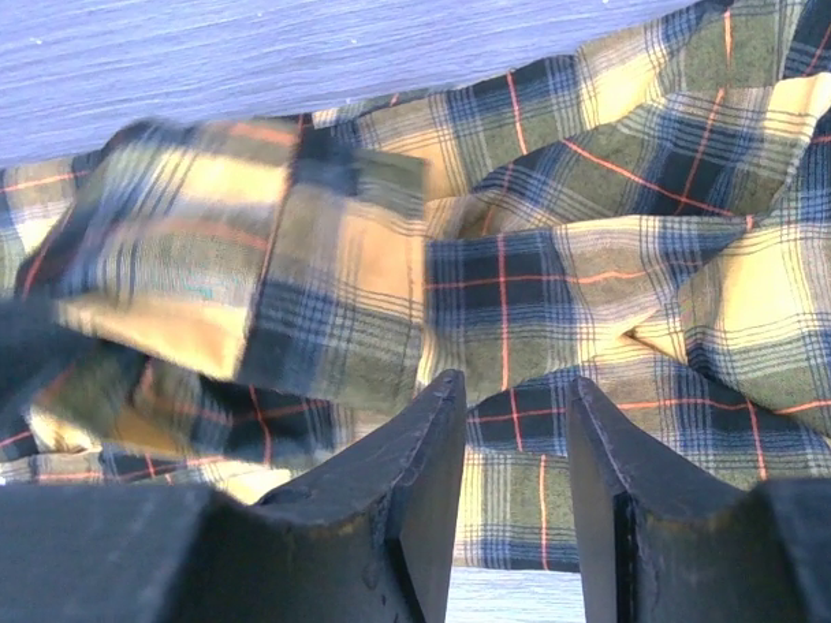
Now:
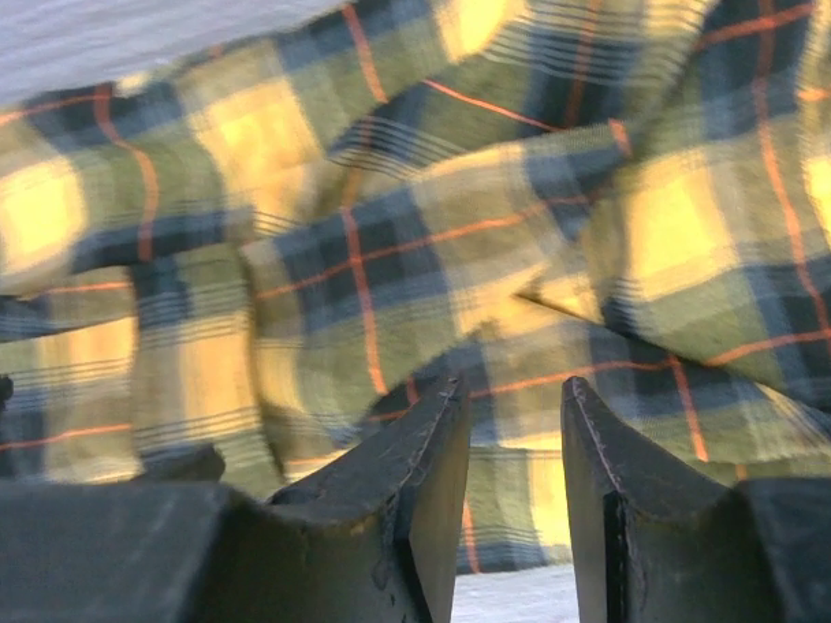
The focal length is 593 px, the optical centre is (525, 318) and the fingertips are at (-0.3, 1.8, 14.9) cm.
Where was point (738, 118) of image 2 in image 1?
out of view
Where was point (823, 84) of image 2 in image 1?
out of view
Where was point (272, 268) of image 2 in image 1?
[422, 272]
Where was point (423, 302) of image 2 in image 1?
[551, 326]
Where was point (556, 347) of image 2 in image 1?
[647, 380]
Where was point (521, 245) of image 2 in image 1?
[639, 294]
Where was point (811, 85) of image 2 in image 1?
out of view
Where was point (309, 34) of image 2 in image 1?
[472, 93]
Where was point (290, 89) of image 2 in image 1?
[450, 135]
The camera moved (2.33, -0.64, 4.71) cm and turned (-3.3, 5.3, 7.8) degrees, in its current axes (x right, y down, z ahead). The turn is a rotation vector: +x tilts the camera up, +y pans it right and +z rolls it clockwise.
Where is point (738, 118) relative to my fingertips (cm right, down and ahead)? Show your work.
Same point in image 1: out of view, so can't triangulate
Depth by eye ≈ 21.4 cm
Right of the camera = (x − centre x) × depth ÷ focal length = (738 − 525) × 21.4 ÷ 593 = 7.7 cm
Down from the camera = (y − centre y) × depth ÷ focal length = (118 − 318) × 21.4 ÷ 593 = -7.2 cm
From the fingertips = (right, down, depth) − fingertips = (7.7, -7.2, 21.4) − (-0.3, 1.8, 14.9) = (8.0, -9.0, 6.5) cm
Between the fingers? no
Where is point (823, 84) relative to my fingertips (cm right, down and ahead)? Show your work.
Same point in image 1: out of view, so can't triangulate
Depth by eye ≈ 21.9 cm
Right of the camera ≈ 11.1 cm
Down from the camera ≈ -8.8 cm
From the fingertips = (right, down, depth) − fingertips = (11.1, -8.8, 21.9) − (-0.3, 1.8, 14.9) = (11.4, -10.6, 7.0) cm
Between the fingers? no
